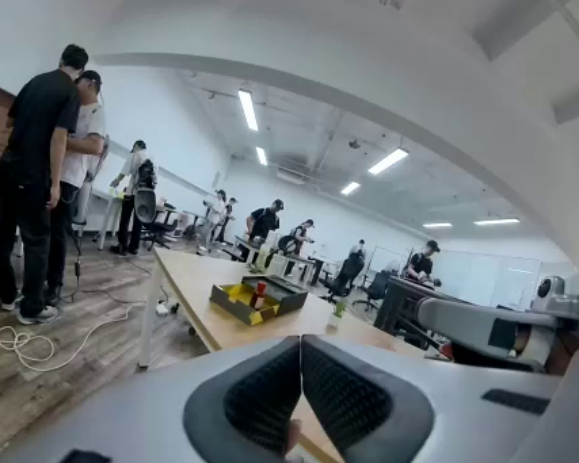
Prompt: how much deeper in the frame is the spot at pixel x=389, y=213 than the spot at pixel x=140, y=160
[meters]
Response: Approximately 3.53 m.

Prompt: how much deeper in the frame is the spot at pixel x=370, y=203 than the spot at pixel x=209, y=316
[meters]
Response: Approximately 5.37 m.

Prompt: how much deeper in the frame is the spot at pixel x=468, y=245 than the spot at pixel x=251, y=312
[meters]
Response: Approximately 4.22 m.

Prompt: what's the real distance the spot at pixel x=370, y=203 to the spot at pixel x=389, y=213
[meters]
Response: Approximately 0.66 m.

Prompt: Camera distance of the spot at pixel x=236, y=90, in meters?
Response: Approximately 3.36 m.

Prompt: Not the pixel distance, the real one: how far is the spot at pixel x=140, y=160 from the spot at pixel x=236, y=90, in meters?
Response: Approximately 2.22 m.

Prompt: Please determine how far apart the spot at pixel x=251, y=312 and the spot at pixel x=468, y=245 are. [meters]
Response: Approximately 6.82 m.

